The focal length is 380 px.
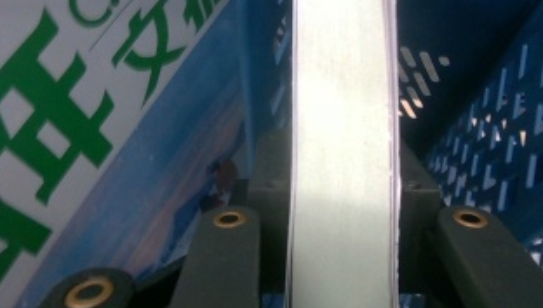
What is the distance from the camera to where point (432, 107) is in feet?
0.820

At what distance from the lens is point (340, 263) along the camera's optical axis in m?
0.070

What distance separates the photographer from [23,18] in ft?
0.304

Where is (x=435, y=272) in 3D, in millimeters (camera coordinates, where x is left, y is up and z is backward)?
(-31, -23, -72)

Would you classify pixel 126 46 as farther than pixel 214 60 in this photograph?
No

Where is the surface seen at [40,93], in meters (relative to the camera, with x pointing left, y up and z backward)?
(0.063, 0.017, -0.106)

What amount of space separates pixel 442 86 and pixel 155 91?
0.167 m

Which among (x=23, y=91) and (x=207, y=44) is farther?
(x=207, y=44)

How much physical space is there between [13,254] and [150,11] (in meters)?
0.088

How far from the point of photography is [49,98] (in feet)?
0.357

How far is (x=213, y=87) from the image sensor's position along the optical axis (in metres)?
0.183

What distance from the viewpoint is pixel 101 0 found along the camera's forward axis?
10.9 cm

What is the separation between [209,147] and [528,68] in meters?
0.151

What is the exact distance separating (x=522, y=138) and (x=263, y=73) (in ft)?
0.301

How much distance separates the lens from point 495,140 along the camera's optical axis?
5.86 inches

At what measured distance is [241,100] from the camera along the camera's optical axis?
215 mm

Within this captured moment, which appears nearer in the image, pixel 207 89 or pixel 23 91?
pixel 23 91
